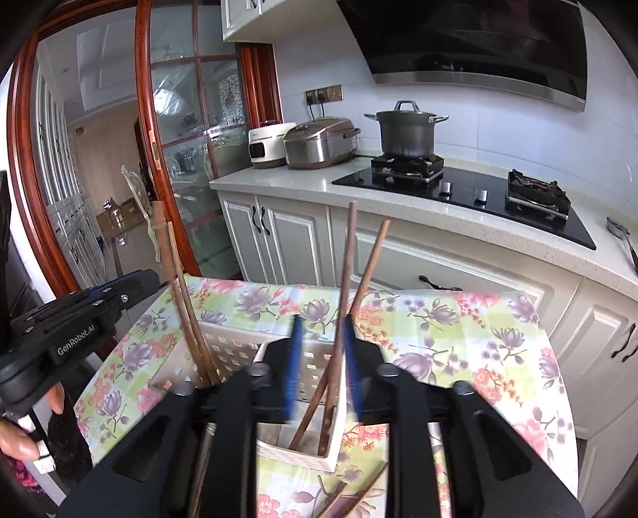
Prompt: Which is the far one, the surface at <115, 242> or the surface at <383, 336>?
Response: The surface at <115, 242>

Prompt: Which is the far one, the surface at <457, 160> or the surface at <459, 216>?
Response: The surface at <457, 160>

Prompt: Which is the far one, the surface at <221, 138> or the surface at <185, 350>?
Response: The surface at <221, 138>

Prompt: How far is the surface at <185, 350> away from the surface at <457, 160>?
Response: Approx. 111.1 centimetres

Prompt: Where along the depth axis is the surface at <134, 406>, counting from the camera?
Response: Approx. 25.8 centimetres

